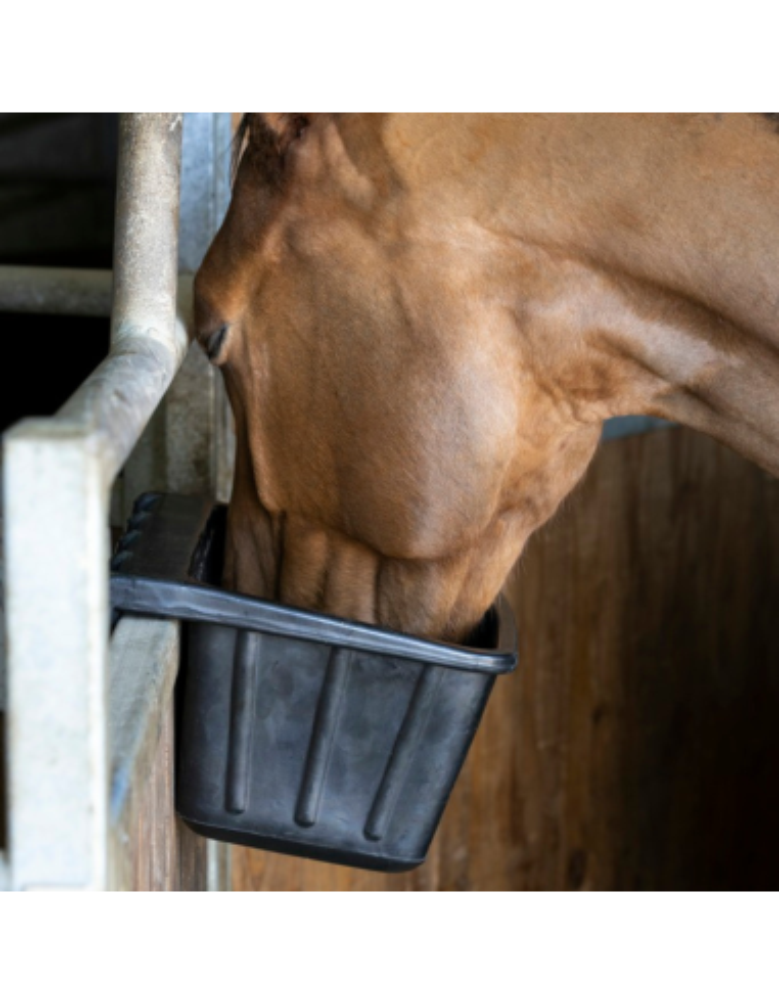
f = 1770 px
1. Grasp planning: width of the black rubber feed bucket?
roughly 0.32 m
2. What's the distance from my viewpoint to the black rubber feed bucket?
roughly 1.35 m
